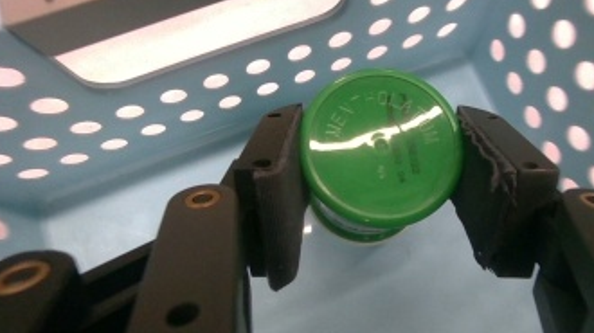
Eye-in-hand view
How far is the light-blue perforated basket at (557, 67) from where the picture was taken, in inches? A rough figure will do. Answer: I'd say 5in.
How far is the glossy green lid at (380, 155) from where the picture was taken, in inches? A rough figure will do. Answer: I'd say 4in.
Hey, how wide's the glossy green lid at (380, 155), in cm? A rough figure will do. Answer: Close to 4cm.
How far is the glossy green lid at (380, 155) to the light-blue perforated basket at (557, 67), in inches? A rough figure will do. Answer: Just about 3in.
